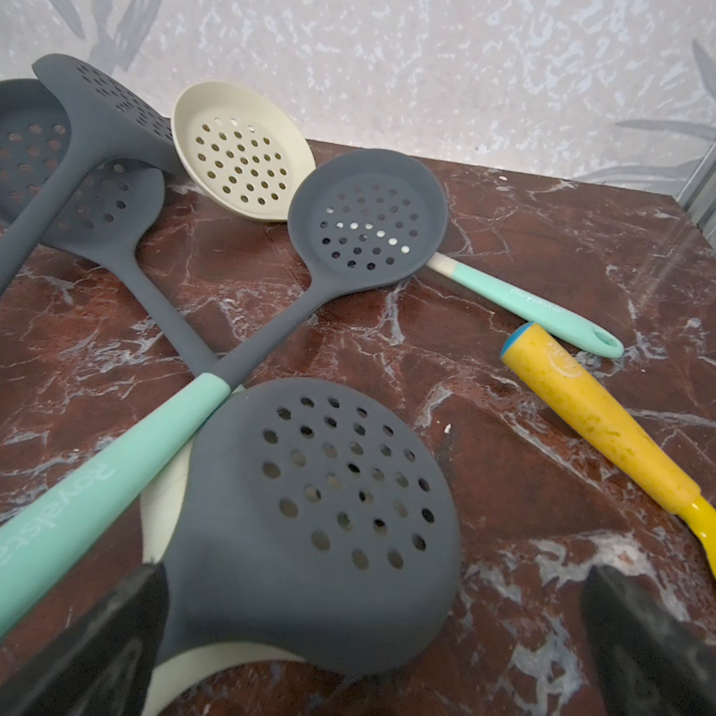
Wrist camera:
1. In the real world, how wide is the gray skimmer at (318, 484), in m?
0.093 m.
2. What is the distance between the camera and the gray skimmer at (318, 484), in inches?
5.3 in.
